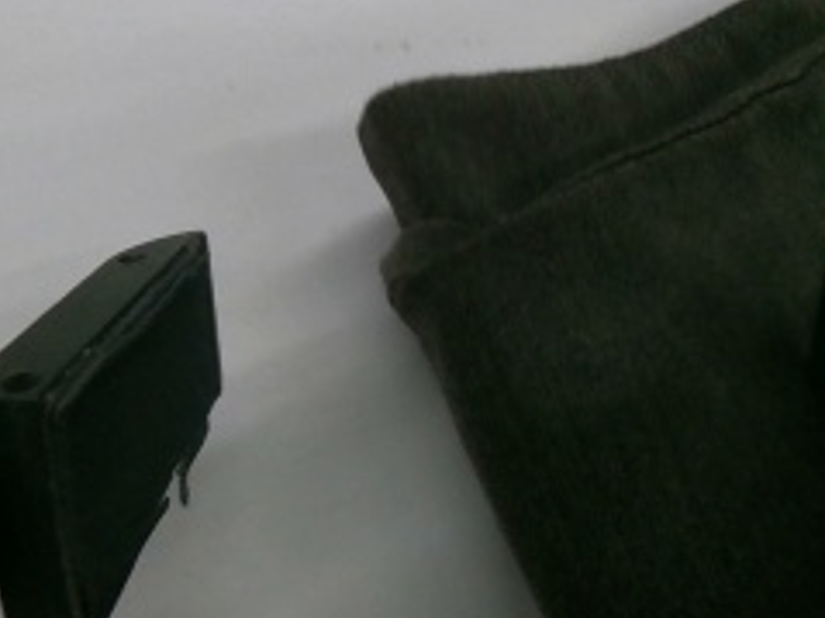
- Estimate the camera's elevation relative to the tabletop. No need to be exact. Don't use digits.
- twelve centimetres
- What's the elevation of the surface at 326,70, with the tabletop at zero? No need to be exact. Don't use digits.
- zero centimetres
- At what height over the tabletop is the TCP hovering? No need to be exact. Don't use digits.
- two centimetres
